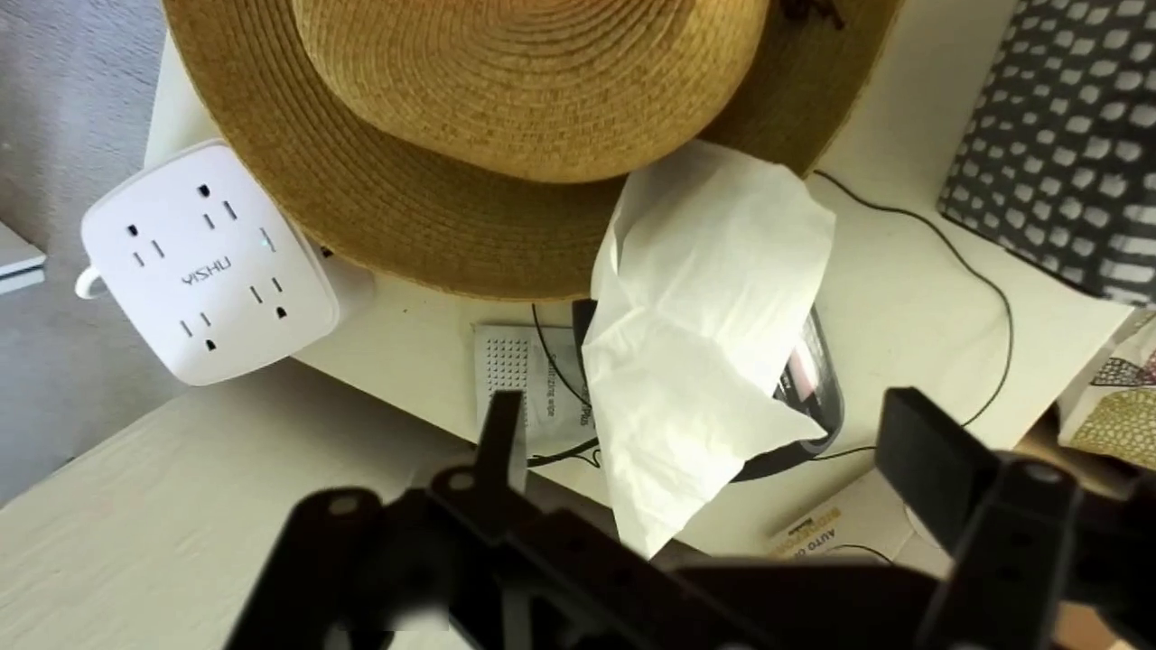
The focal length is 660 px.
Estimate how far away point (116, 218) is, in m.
0.303
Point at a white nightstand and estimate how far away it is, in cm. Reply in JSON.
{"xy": [895, 311], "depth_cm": 30.9}
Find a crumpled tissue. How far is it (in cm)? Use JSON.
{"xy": [705, 316], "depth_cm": 23.0}
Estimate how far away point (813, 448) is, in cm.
29.7
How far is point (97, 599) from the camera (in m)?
0.252
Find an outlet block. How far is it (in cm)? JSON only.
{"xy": [211, 263], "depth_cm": 30.6}
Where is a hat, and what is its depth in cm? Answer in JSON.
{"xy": [532, 117], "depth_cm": 20.3}
